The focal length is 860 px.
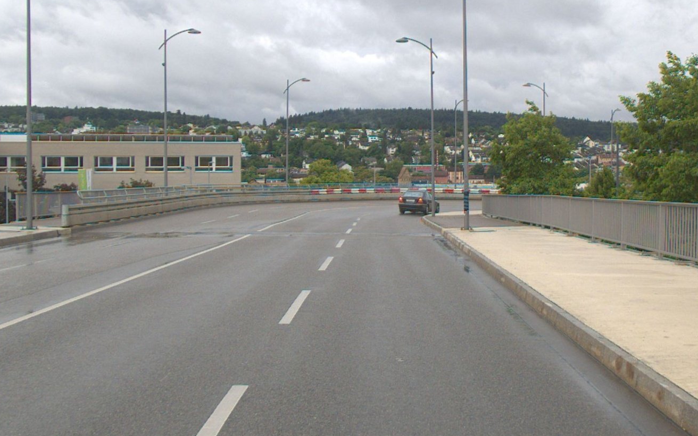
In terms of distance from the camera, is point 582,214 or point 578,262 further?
point 582,214

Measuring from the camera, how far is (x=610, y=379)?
6.96 metres

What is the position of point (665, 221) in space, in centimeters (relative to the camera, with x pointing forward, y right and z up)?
(1512, 567, -6)

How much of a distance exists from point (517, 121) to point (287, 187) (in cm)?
2692

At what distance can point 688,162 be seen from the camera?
1069 inches

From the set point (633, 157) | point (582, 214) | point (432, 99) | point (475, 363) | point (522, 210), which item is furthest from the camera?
point (432, 99)

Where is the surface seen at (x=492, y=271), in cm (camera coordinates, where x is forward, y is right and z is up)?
(1515, 255, -90)

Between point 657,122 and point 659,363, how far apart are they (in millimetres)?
24155

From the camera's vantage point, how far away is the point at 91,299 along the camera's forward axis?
11.3 metres

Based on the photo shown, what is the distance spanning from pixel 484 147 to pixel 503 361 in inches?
1253

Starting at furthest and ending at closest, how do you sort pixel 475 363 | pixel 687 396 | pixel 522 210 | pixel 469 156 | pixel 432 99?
pixel 432 99
pixel 522 210
pixel 469 156
pixel 475 363
pixel 687 396

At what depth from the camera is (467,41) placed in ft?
86.1

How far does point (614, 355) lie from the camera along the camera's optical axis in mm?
7407

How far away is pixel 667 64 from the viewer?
28748mm

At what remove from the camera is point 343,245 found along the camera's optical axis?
847 inches

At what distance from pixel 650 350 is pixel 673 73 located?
78.9 feet

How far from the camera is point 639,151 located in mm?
29117

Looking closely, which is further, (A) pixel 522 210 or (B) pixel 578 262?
(A) pixel 522 210

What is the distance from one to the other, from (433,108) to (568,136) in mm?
7358

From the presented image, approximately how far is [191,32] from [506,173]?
17.1 m

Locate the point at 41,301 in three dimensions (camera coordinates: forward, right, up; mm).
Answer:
(11151, -3866, -1000)

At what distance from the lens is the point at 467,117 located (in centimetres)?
2632
